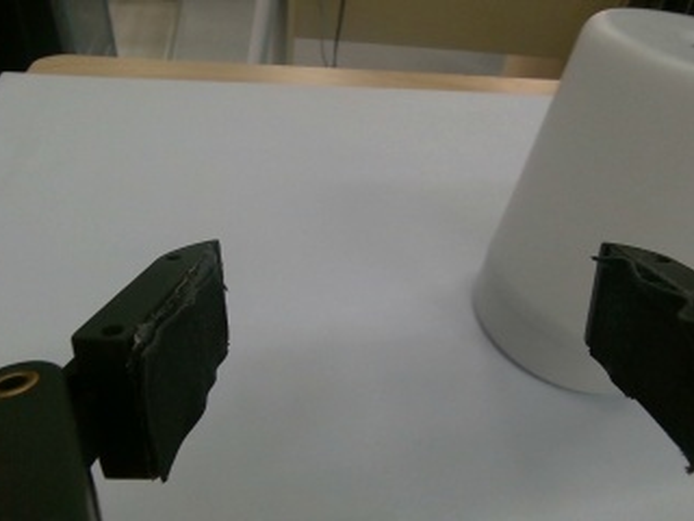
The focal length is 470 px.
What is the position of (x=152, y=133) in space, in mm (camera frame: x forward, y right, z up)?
(295, -120, 79)

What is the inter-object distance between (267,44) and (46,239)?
158.4 cm

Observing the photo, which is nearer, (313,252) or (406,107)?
(313,252)

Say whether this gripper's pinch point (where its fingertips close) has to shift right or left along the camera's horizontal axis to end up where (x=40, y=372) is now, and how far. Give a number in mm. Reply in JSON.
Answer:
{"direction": "left", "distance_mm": 55}

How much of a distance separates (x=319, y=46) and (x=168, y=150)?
4.784 feet

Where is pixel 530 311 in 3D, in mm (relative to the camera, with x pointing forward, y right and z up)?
(180, 71, -20)

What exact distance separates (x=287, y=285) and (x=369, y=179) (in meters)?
0.103

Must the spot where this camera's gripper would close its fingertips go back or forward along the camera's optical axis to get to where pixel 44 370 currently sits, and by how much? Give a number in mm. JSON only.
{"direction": "back", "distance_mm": 46}

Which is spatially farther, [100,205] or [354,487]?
[100,205]

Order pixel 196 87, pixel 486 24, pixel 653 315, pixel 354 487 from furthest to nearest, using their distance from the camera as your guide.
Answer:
pixel 486 24
pixel 196 87
pixel 354 487
pixel 653 315

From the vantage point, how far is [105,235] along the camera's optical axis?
223mm

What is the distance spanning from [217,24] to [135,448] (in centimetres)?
280.7

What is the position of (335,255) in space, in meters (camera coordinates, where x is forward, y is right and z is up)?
(0.232, -0.006, 0.003)

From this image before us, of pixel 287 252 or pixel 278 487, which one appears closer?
pixel 278 487

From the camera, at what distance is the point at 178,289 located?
3.25 inches

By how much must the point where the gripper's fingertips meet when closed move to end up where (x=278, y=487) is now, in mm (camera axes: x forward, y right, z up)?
(36, -34, -64)

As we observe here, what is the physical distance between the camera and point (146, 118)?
1.007 feet

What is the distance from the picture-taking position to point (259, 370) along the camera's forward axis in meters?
0.179

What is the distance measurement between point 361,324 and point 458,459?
0.066 meters

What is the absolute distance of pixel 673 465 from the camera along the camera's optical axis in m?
0.168

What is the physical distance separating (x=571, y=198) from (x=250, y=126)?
22.5 centimetres

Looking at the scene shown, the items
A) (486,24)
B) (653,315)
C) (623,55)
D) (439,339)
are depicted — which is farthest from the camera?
(486,24)

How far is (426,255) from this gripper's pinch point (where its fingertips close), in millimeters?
130

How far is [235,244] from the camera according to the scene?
229 millimetres

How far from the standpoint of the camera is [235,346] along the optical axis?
18.6 centimetres

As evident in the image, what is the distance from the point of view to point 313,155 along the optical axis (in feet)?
0.979

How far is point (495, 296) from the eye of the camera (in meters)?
0.196
